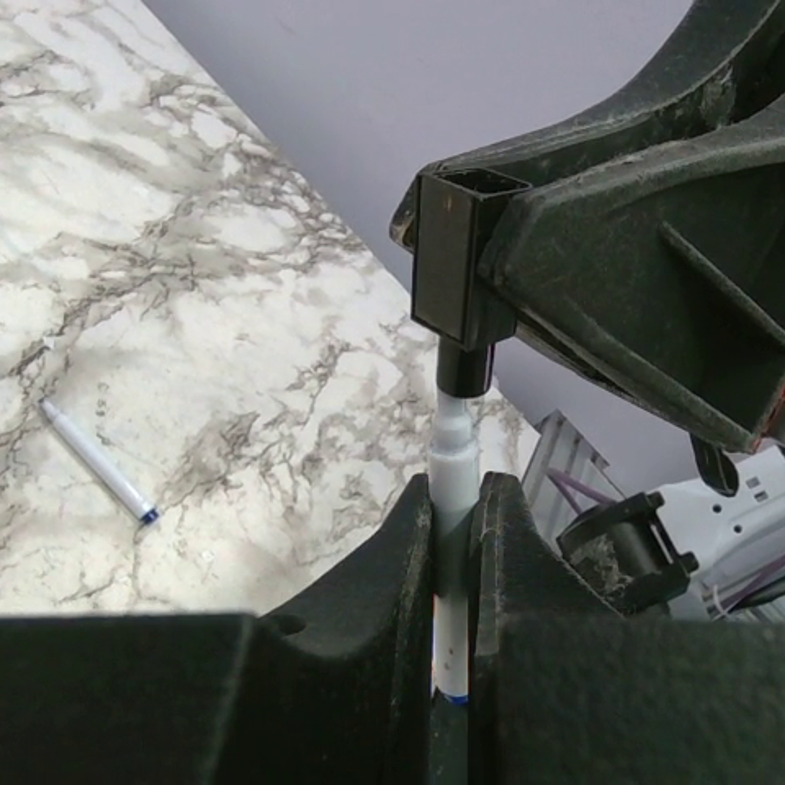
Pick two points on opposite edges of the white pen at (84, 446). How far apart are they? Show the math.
True span ≈ 8.4 cm
Opposite edges: (42, 400), (153, 521)
Span in pixels = √((153 - 42)² + (521 - 400)²) = 164 px
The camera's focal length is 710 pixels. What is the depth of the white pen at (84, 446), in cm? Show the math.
Distance = focal length × true span / span in pixels = 710 × 8.4 / 164 = 36.4 cm
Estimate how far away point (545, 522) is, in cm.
66.6
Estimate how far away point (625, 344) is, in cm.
11.7
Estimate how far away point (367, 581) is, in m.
0.09
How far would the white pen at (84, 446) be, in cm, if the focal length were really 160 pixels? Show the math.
Distance = focal length × true span / span in pixels = 160 × 8.4 / 164 = 8.2 cm
